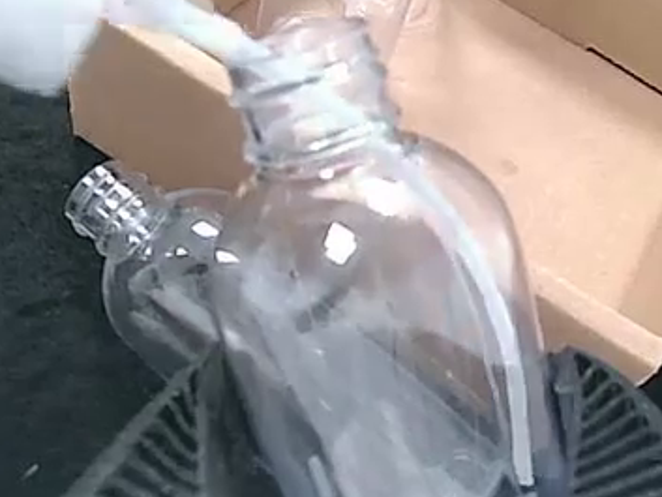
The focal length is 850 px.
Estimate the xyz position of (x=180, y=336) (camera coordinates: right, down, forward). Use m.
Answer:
(-0.031, 0.018, 0.183)

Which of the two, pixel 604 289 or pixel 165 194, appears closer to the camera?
pixel 165 194

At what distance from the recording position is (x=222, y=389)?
0.128 meters

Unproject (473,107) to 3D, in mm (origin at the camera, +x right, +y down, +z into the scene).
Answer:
(44, -44, 259)

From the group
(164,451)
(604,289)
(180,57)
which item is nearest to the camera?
(164,451)

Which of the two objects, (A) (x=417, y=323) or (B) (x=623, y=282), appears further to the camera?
(B) (x=623, y=282)

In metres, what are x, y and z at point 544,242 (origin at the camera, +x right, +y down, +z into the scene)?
(0.061, -0.002, 0.238)

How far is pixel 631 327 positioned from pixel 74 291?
12.7 centimetres

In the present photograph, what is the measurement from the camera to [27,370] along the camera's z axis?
0.196 meters

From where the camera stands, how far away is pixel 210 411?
0.123 m

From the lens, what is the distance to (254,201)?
124mm

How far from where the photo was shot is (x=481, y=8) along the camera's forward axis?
0.283 meters

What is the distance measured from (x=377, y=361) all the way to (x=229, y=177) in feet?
0.324

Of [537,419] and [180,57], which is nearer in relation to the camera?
[537,419]

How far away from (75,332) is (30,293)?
0.014m

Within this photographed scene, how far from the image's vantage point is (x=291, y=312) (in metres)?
0.122

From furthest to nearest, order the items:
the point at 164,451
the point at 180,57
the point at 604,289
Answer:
the point at 604,289
the point at 180,57
the point at 164,451

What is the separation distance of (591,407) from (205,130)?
11.8cm

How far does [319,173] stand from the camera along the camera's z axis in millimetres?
120

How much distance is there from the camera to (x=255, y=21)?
0.258 meters

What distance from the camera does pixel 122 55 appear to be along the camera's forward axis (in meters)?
0.195
